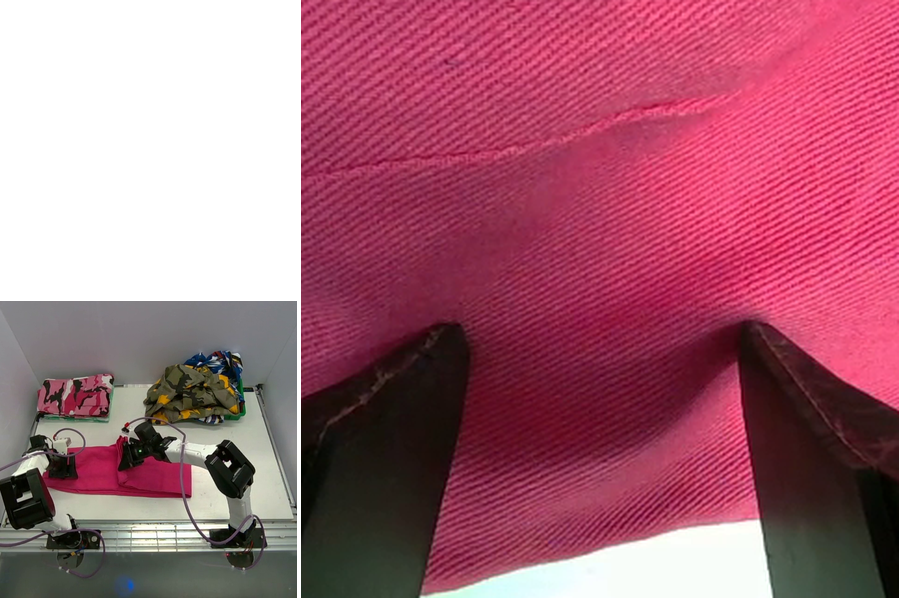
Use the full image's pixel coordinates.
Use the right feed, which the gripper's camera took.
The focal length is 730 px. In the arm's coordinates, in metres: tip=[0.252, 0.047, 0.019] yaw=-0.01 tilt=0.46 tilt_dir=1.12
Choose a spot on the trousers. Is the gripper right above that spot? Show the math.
Trousers: at (656, 28)
Spot straight below the gripper: (597, 340)
Error right in the image ≈ 0.007 m
Error up in the image ≈ 0.064 m
Image right, in the arm's axes = (cos(yaw), sin(yaw)) = (cos(-0.01), sin(-0.01)) = (1.000, -0.010)
Image up, in the arm's axes = (-sin(yaw), cos(yaw)) = (0.010, 1.000)
Move = error right × image right + error up × image up = 0.007 × (1.000, -0.010) + 0.064 × (0.010, 1.000) = (0.008, 0.064) m
New position = tip + move = (0.252, 0.047) + (0.008, 0.064) = (0.260, 0.111) m
Length of the move = √(0.008² + 0.064²) = 0.064 m
Lined up (within 0.02 m)? 0.064 ≥ 0.02, so no
